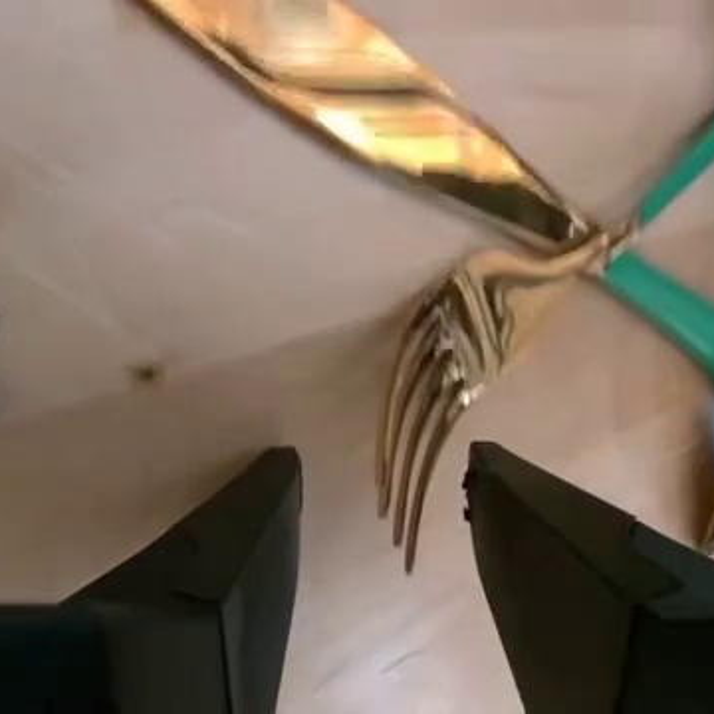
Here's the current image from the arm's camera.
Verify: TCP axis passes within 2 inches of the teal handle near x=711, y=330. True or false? false
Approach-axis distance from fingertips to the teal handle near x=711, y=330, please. 0.063 meters in the pointing direction.
